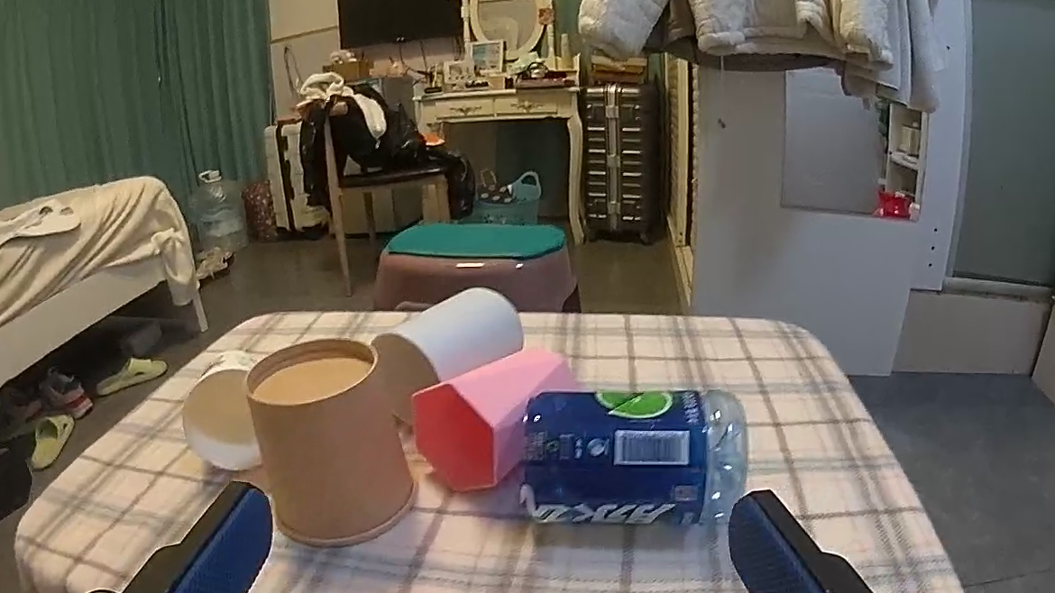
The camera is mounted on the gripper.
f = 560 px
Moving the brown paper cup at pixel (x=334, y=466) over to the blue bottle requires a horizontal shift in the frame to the right.
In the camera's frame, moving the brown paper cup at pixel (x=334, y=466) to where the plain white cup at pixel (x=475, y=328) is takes 0.06 m right, 0.07 m up and 0.12 m forward.
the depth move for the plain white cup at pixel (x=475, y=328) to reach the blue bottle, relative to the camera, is closer
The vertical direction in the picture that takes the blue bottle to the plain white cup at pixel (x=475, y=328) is up.
